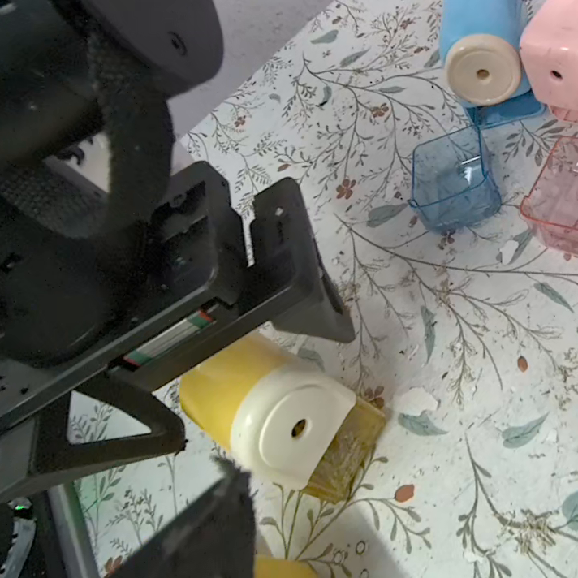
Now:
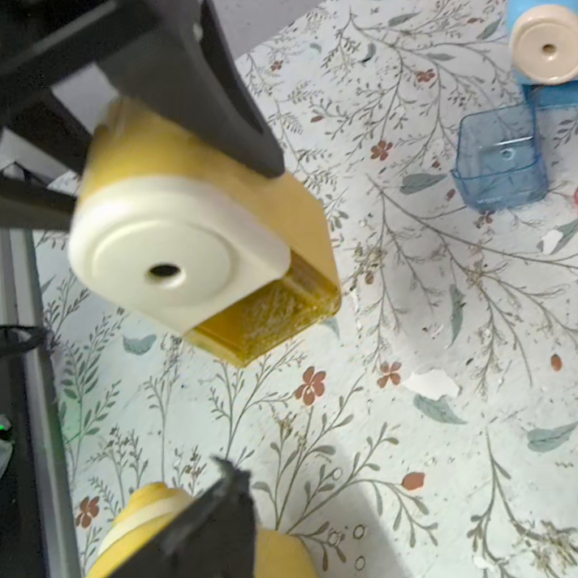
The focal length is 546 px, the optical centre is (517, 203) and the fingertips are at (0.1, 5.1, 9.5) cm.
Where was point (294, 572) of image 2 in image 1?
out of view
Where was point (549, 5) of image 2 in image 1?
[475, 34]
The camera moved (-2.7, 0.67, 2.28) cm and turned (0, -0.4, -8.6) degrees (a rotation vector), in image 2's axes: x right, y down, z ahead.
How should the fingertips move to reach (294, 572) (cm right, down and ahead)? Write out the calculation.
Same point in image 1: out of view, so can't triangulate
Estimated depth: about 22.4 cm
Right of the camera: about -9.2 cm
Down from the camera: about 14.2 cm
Offset = (right, down, depth) - fingertips = (-9.2, 14.2, 22.4) - (0.1, 5.1, 9.5) = (-9.3, 9.1, 12.9) cm
If I closed now, would that point be between the fingertips? no
